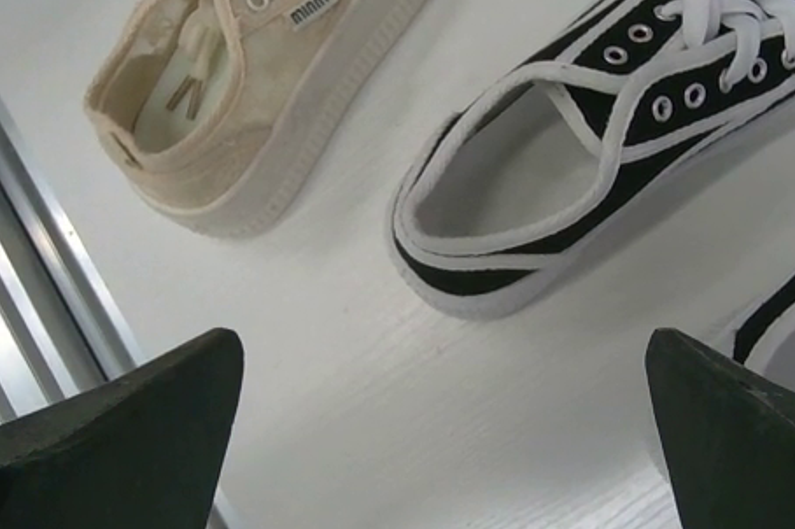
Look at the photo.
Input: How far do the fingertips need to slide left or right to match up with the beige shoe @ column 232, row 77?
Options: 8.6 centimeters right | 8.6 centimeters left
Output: 8.6 centimeters left
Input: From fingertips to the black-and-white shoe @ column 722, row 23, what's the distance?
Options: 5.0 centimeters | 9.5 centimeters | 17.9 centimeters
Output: 17.9 centimeters
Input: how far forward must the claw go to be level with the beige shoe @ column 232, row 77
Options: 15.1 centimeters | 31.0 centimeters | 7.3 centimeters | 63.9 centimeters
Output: 15.1 centimeters
